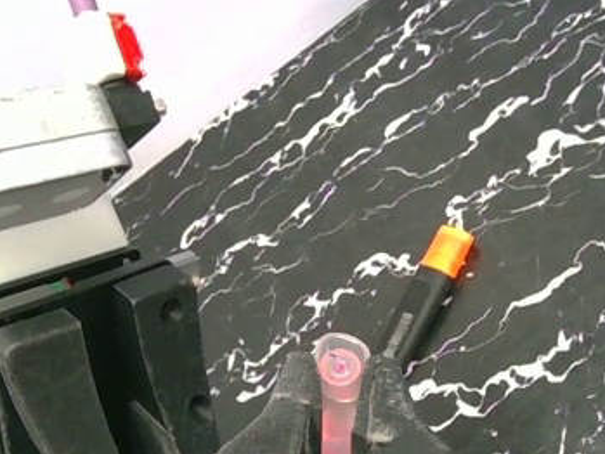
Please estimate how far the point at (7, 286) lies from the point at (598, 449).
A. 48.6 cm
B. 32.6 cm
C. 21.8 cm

B

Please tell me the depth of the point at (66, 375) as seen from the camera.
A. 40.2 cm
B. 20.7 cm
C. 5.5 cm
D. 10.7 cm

B

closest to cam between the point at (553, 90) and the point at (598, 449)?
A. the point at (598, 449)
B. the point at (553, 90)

A

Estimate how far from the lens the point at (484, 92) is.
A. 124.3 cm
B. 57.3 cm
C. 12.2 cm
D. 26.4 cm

B

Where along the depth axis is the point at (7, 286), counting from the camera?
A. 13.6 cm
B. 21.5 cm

B

